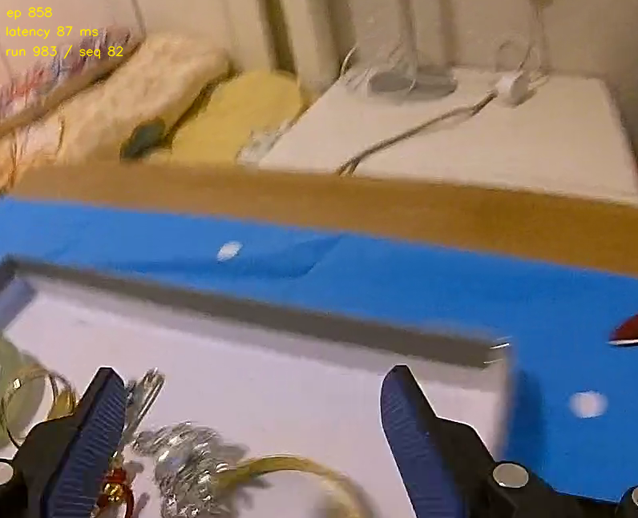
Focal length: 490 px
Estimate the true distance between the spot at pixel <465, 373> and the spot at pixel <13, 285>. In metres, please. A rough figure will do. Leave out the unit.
0.27
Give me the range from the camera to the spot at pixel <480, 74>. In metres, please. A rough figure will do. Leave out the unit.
0.82
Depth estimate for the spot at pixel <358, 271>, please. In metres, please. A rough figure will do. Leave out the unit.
0.25
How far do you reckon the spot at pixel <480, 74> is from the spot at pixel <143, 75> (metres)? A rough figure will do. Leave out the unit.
0.63
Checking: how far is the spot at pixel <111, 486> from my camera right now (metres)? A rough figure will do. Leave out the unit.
0.17
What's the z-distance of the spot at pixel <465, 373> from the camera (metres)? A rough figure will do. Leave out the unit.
0.18
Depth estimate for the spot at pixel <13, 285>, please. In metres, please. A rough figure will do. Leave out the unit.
0.27
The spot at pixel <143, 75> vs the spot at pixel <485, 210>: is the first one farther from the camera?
yes
